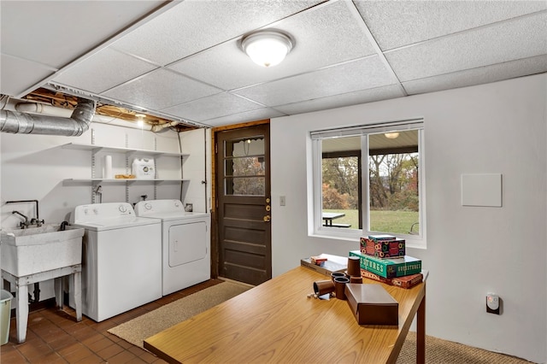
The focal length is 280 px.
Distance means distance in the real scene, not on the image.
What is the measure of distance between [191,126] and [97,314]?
2.53 m

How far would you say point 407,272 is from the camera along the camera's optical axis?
1664mm

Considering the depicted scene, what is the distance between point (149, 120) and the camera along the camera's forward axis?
158 inches

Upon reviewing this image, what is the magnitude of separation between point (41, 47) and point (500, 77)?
10.2 ft

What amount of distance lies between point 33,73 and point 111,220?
1.91 meters

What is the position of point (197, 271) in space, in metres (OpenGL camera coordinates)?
(-1.03, -1.22, -3.85)

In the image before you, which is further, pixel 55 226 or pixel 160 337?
pixel 55 226

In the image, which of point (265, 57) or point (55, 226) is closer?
point (265, 57)

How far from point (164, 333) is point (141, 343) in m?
1.71

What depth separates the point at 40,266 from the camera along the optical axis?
2562 millimetres

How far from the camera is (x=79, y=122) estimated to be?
2984mm

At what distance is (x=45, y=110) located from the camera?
3104mm

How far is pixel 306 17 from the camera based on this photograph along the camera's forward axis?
1.38 meters

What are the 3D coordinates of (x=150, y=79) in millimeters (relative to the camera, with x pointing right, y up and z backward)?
(-933, 783, -2148)

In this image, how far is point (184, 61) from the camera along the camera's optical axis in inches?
72.7

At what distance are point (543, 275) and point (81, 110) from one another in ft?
14.5

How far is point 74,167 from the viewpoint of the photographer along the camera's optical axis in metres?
3.38

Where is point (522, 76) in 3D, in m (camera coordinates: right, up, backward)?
(1.91, 0.81, -2.16)

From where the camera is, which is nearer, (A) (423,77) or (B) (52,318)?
(A) (423,77)

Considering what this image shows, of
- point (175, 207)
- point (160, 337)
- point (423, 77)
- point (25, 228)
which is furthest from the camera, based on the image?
point (175, 207)

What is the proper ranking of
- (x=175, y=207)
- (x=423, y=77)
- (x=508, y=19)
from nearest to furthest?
(x=508, y=19), (x=423, y=77), (x=175, y=207)

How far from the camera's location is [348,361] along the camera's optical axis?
95cm

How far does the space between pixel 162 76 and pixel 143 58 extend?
31cm
